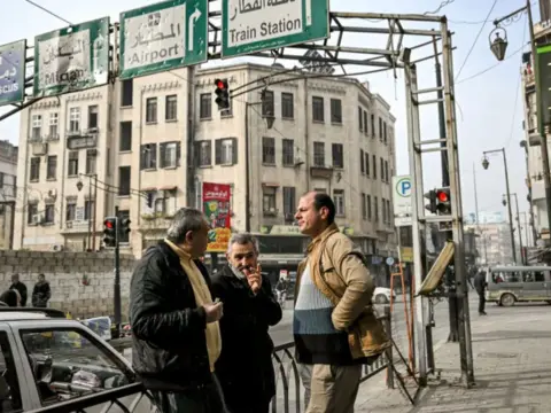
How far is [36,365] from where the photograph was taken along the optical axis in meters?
3.52

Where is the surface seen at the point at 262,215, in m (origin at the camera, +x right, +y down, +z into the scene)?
(-0.86, 0.56, 35.18)

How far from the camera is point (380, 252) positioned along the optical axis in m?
41.5

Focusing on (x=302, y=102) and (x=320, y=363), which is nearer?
(x=320, y=363)

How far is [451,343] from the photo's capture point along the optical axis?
12.1m

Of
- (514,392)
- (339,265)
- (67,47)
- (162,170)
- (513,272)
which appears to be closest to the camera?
(339,265)

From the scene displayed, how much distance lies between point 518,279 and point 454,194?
74.2 feet

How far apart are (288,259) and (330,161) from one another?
7.82 metres

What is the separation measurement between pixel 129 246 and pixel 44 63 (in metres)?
26.8

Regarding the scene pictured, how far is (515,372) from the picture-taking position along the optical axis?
8.16 meters

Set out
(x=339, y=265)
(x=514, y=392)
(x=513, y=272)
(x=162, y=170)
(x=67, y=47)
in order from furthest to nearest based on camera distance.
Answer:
(x=162, y=170) → (x=513, y=272) → (x=67, y=47) → (x=514, y=392) → (x=339, y=265)

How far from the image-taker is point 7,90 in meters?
11.4

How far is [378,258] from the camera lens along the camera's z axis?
3964 centimetres

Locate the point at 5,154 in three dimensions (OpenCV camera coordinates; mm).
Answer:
(-27304, -5276, 54196)

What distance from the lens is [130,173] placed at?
38.2 metres

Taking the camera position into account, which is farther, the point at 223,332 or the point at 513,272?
the point at 513,272

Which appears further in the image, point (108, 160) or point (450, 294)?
point (108, 160)

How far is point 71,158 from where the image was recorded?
39.2 metres

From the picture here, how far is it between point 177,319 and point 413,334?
595 centimetres

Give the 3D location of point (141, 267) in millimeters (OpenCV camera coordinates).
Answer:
(-730, 335, 2945)

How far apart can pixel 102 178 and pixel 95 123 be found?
14.3 feet

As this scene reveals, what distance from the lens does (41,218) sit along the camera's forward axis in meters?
39.2

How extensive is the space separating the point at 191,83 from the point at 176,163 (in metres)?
5.69
